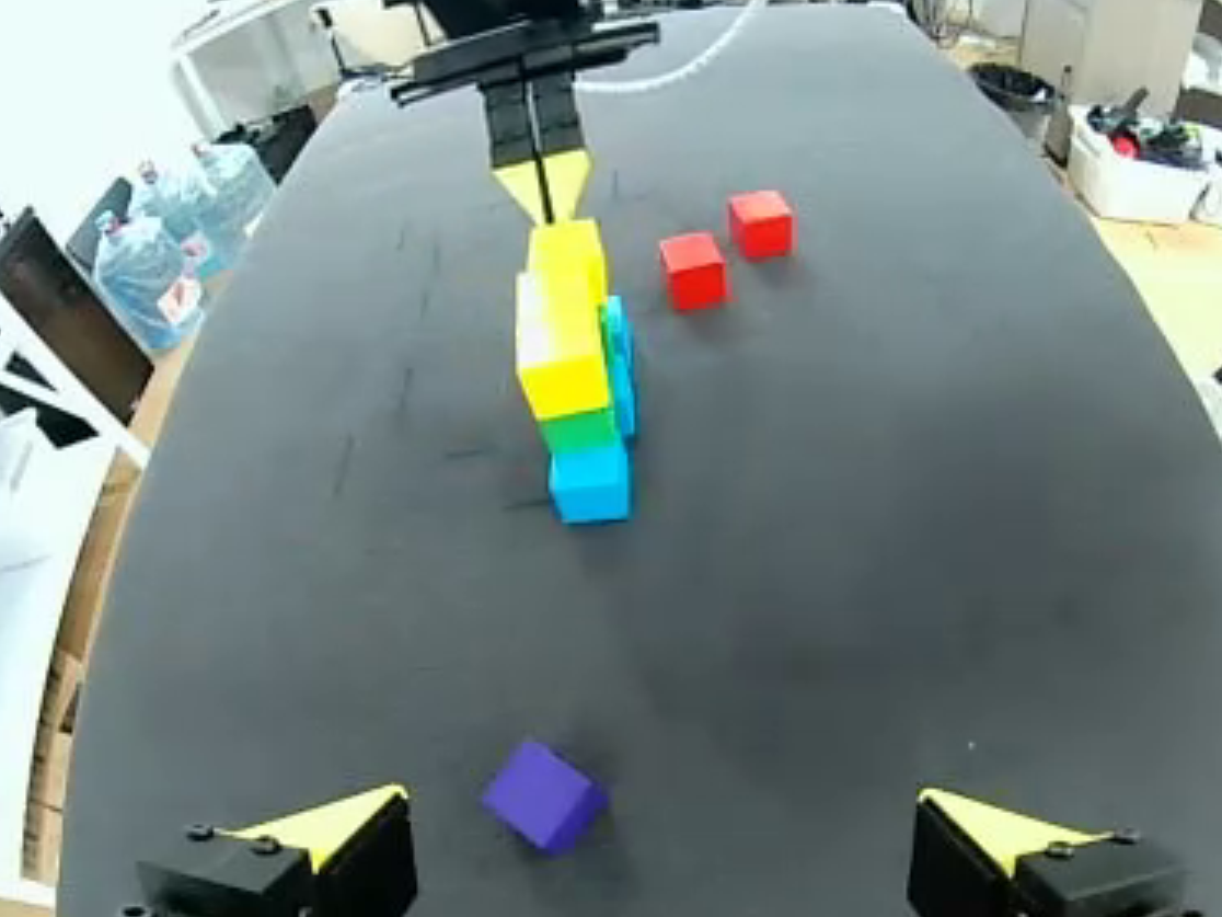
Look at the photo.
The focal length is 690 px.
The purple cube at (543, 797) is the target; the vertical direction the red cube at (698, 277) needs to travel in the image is down.
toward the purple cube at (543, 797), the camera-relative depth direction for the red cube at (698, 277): closer
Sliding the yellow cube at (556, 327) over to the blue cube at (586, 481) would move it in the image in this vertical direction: down.
